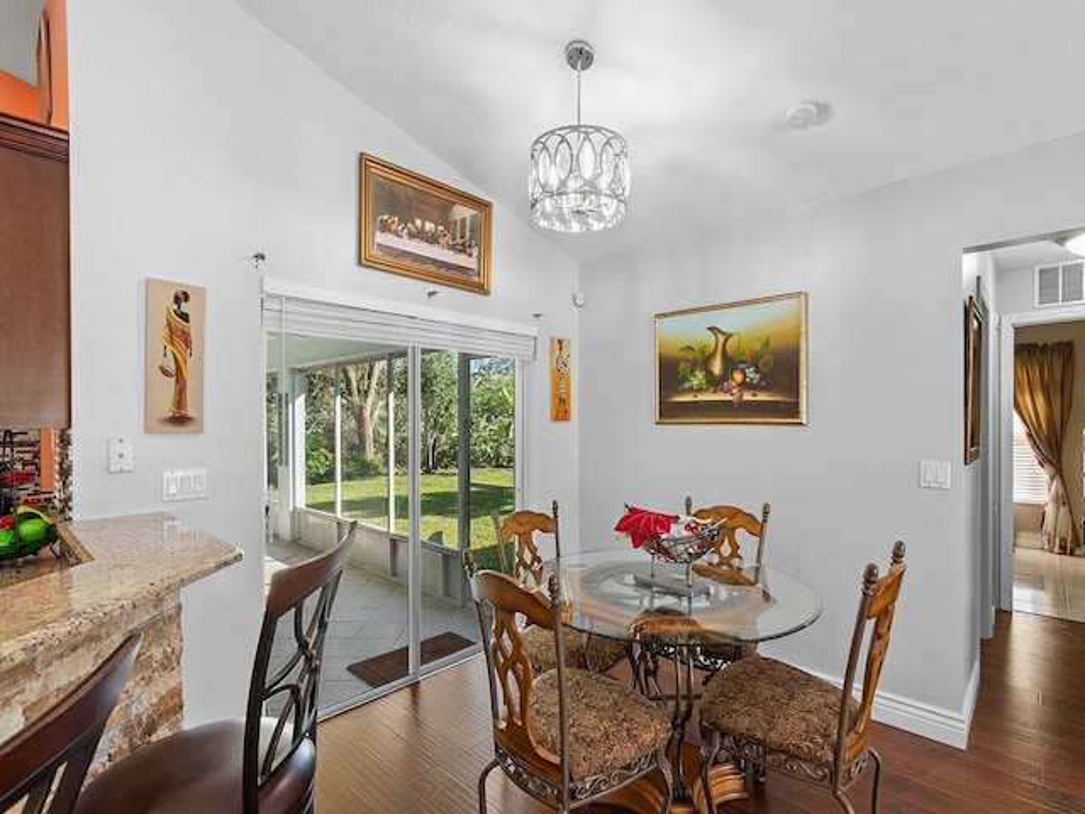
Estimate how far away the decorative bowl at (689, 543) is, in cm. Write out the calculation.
Endpoints: (664, 561), (723, 520)
Actual span ~ 26.8 cm
Apparent span = sqrt((723 - 664)**2 + (561 - 520)**2) = 72 px
Focal length ~ 550 px
Depth = focal length * actual span / apparent span = 550 * 26.8 / 72 = 204.7 cm
